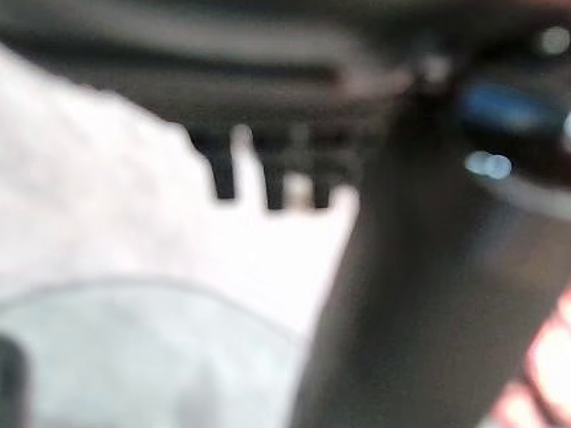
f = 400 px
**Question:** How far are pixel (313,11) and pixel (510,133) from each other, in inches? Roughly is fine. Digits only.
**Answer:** 1

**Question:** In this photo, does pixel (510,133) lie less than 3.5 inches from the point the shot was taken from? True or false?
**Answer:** true

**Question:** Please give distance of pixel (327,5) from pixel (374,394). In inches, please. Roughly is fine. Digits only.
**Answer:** 2

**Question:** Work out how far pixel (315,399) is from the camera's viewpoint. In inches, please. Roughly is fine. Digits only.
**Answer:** 3

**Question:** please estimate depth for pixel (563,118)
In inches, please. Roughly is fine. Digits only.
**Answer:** 2

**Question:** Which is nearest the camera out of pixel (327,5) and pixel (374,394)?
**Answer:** pixel (327,5)

